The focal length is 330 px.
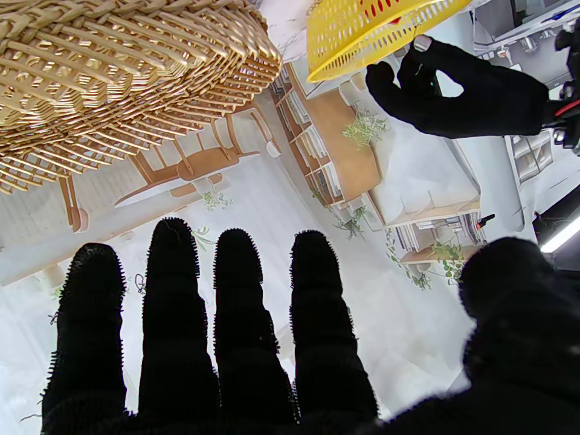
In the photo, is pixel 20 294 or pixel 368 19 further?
pixel 20 294

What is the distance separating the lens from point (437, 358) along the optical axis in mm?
1126

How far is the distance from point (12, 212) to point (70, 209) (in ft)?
0.304

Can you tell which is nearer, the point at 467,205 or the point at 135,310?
the point at 135,310

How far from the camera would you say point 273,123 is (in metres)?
0.985

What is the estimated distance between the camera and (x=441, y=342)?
3.817 ft

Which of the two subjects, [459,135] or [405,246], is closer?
[459,135]

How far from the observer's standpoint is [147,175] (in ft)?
2.226

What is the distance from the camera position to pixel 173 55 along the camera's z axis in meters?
0.186

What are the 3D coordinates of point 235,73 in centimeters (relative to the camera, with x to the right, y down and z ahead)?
(-5.7, -14.9, 34.0)

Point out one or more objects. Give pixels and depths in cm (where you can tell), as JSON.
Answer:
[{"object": "yellow basket", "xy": [374, 30]}, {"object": "wicker basket", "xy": [55, 90], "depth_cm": 15.7}]

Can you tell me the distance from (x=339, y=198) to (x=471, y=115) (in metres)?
0.733

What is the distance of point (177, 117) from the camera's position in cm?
38.2

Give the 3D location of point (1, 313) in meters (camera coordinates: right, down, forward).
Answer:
(-0.487, 0.163, 0.500)

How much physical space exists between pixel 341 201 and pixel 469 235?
0.610 meters

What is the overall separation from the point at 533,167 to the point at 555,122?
6.273ft

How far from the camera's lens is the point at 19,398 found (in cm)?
49.2

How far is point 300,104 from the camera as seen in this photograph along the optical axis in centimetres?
104.5
